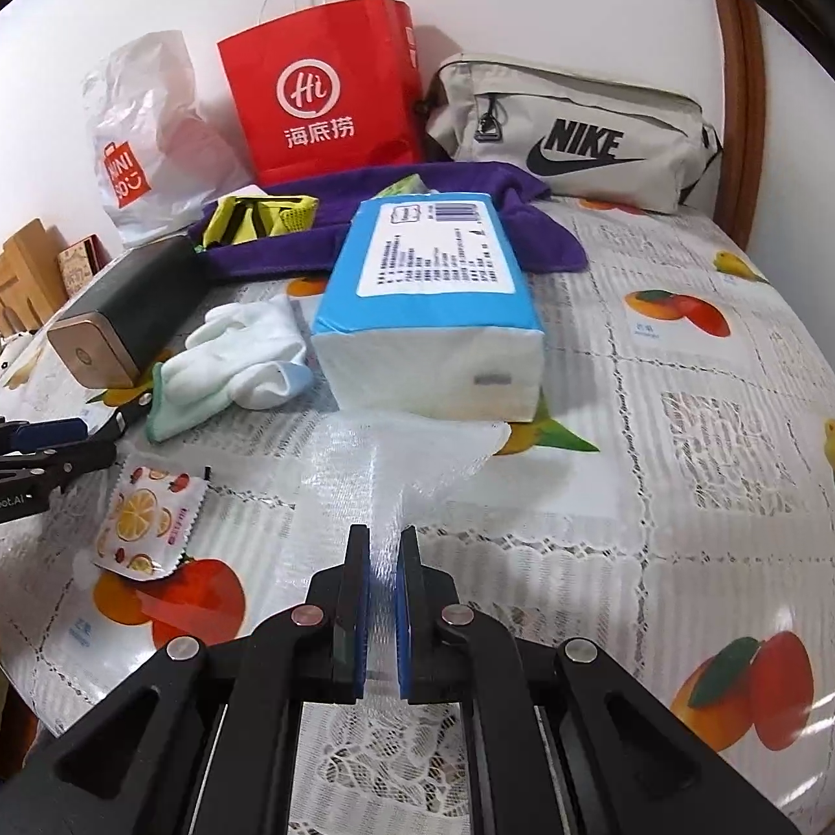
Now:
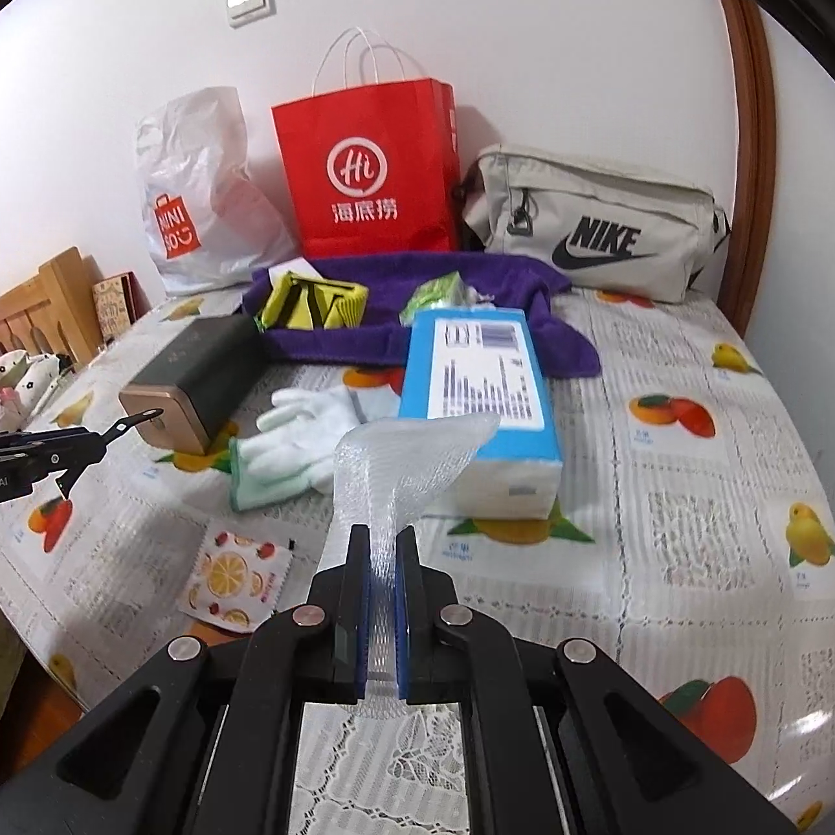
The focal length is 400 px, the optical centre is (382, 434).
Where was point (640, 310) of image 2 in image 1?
[629, 216]
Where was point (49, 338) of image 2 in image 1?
[21, 316]
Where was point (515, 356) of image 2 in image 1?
[476, 228]
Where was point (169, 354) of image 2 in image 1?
[99, 285]
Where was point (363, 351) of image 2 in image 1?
[308, 257]
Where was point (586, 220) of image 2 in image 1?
[561, 122]
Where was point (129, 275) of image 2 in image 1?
[92, 238]
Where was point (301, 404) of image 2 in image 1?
[232, 315]
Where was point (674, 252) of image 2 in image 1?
[662, 157]
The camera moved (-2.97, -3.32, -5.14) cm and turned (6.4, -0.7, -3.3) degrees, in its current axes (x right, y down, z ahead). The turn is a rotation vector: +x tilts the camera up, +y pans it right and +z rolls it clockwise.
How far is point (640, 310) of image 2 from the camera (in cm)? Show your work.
Same point in image 1: (629, 216)
Lens distortion: too large to triangulate
Depth by eye ≈ 40.3 cm
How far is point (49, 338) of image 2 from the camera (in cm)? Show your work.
Same point in image 1: (21, 316)
Lens distortion: too large to triangulate
Depth by eye ≈ 95.1 cm
